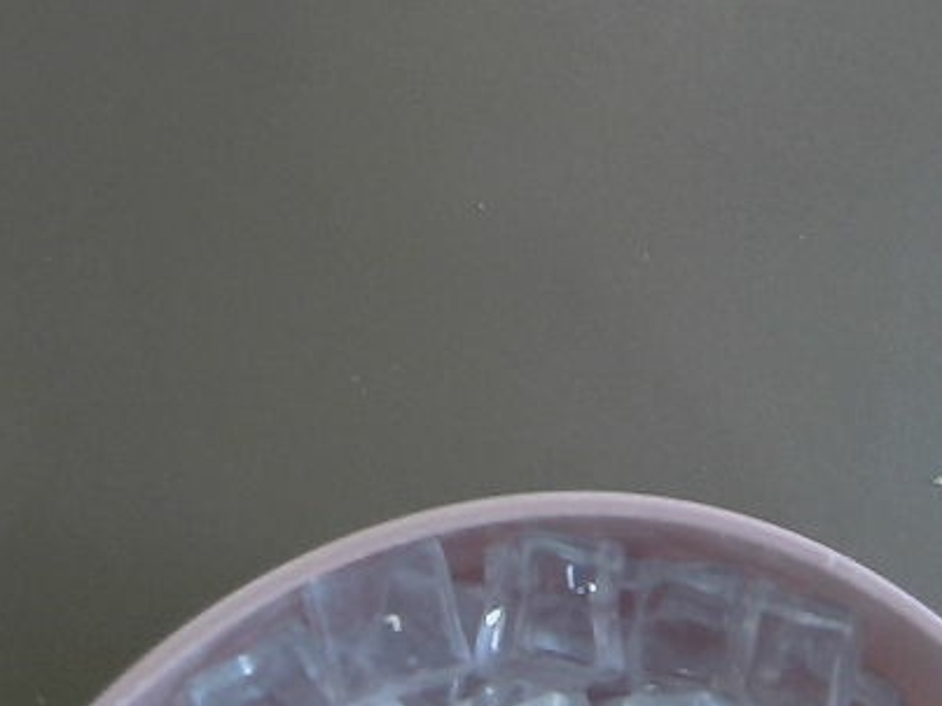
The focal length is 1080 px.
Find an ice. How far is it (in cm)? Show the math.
Position in the image: (552, 627)
Endpoints: (485, 611), (618, 611)
Apparent size = 618 - 485 = 133 px
Actual size ≈ 2.4 cm
Depth = focal length × actual size / apparent size = 1080 × 2.4 / 133 = 19.5 cm
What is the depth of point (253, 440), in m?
0.261
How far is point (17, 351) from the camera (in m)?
0.257
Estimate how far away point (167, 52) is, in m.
0.275
